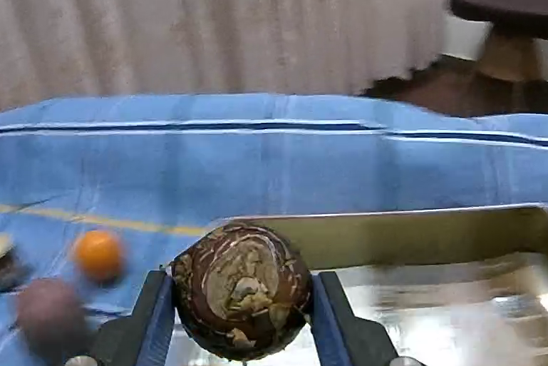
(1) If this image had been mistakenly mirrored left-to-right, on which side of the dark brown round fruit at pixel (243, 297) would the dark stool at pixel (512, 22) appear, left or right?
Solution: left
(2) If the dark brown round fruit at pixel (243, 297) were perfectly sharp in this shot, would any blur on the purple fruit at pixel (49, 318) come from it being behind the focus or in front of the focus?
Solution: behind the focus
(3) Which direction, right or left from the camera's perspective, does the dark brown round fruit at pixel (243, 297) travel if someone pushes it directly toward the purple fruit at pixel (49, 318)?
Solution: left
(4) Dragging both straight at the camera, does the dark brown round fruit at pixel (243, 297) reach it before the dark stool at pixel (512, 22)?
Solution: yes
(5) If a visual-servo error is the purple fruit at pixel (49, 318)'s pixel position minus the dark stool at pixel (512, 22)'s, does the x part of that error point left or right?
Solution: left
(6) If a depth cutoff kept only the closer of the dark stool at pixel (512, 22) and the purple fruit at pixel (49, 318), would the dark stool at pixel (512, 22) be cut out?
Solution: yes
